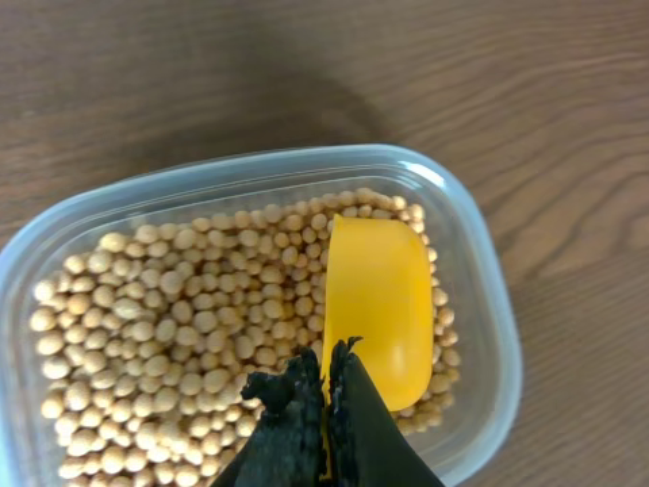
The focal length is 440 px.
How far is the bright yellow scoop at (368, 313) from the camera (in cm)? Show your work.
True span: about 3.2 cm
Edges: (326, 311), (431, 316)
Span in the image = sqrt((431 - 326)^2 + (316 - 311)^2) = 105 px
Depth = focal length * true span / span in the image = 440 * 3.2 / 105 = 13.4 cm
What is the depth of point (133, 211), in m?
0.137
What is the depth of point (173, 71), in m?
0.213
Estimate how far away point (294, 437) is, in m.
0.068
